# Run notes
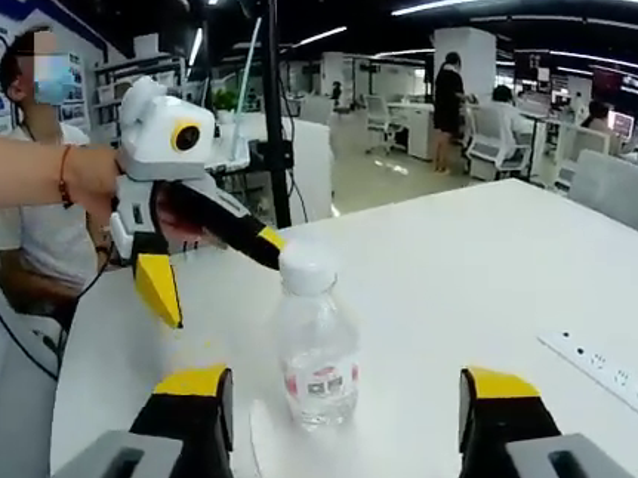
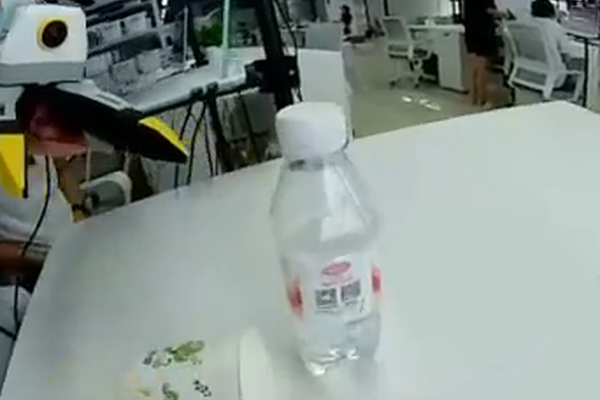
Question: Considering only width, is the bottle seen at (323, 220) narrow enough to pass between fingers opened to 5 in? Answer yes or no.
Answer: Yes.

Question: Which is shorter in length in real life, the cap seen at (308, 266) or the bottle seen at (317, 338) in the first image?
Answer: The cap.

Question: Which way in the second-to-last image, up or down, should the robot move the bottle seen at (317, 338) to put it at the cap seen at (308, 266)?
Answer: Up.

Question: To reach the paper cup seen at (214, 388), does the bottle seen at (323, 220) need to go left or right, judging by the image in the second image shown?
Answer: Left.

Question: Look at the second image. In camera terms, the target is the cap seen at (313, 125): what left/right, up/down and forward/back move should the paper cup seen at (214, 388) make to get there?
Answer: Right by 1.8 in; up by 5.0 in; back by 1.4 in.

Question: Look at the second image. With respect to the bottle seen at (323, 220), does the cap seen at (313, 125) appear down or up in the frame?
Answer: Up.

